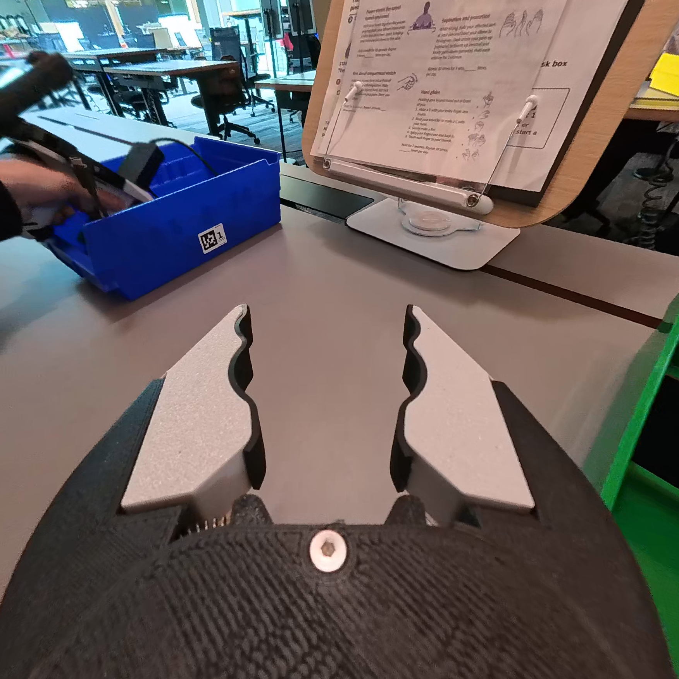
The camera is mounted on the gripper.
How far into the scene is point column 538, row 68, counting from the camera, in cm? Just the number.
27.3

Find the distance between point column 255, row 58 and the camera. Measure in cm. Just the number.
430.3

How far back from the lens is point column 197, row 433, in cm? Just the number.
7.2

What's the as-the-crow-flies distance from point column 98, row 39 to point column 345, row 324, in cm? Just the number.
700.2

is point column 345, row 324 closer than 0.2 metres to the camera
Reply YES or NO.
NO.

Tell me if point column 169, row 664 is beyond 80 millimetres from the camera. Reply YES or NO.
NO.

